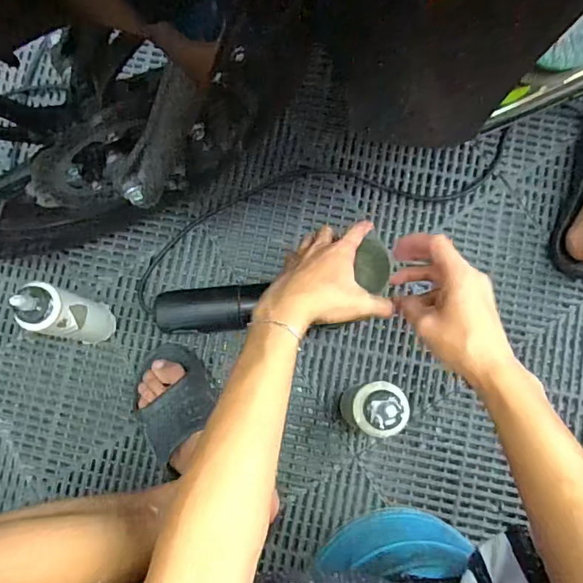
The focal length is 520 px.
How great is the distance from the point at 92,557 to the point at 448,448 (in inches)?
19.64

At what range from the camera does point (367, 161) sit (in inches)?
31.41

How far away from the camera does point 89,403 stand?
28.66 inches

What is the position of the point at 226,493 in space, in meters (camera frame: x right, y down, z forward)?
(-0.047, 0.145, 0.371)

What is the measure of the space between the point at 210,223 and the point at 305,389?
0.278m

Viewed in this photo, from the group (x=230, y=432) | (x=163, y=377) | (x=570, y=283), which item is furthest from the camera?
(x=570, y=283)

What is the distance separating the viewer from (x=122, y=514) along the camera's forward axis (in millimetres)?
450

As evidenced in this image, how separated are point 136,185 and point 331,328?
1.159 feet

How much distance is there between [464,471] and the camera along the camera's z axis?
2.387ft

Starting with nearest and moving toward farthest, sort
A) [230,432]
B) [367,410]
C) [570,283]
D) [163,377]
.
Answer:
1. [230,432]
2. [367,410]
3. [163,377]
4. [570,283]

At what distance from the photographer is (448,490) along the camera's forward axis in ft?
2.378

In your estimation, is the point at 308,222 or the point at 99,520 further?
the point at 308,222

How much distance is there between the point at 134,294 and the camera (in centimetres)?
74.8

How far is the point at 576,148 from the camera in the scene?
81.6cm

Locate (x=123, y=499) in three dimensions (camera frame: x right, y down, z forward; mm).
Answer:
(-157, 195, 476)

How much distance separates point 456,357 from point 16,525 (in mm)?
377

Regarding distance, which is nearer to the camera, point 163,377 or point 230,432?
point 230,432

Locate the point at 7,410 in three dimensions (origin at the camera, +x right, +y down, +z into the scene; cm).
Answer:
(-40.9, 17.2, 72.3)

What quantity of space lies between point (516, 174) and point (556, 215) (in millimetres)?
82

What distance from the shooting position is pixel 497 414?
17.16 inches

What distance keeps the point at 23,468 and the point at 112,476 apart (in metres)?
0.130

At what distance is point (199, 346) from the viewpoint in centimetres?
74.8

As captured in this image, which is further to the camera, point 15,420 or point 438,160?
point 438,160
